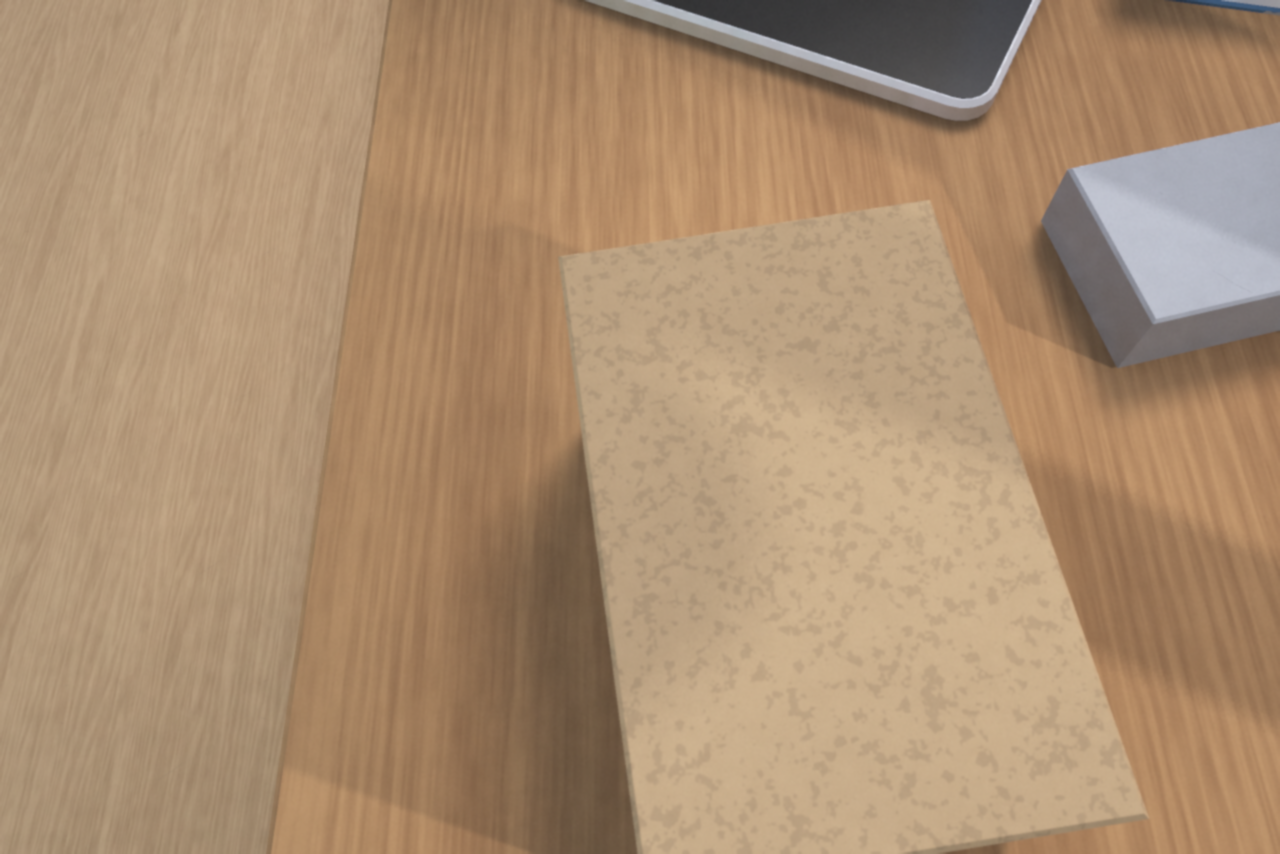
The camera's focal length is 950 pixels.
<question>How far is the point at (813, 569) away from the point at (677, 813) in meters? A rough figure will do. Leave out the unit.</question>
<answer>0.04</answer>
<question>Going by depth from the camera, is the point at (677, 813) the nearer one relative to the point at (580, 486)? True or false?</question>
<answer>True.</answer>
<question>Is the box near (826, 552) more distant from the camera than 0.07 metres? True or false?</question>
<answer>True.</answer>
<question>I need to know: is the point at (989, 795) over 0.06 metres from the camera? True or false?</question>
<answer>True.</answer>
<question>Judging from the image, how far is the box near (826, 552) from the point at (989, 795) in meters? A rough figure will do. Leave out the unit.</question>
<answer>0.04</answer>
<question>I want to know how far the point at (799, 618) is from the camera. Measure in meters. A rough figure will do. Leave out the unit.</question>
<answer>0.15</answer>
